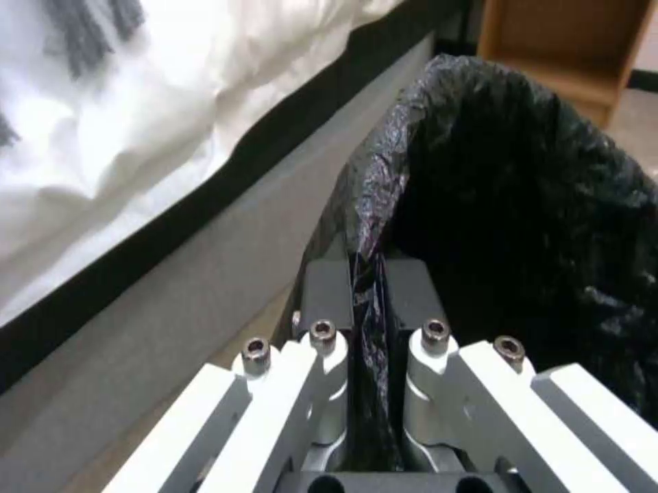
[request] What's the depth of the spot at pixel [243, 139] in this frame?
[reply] ~42.8 centimetres
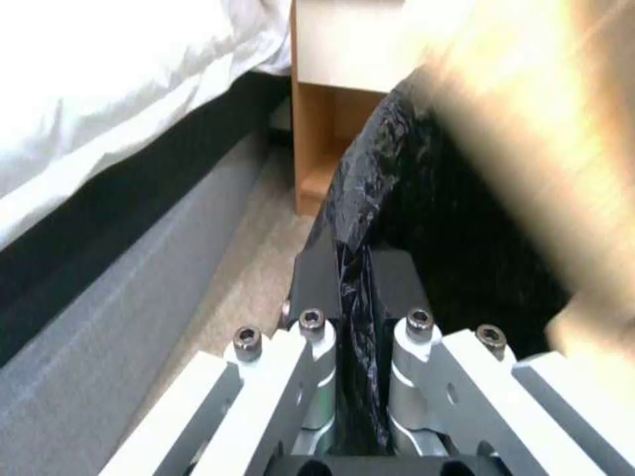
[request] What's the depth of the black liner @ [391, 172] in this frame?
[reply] ~13.2 centimetres
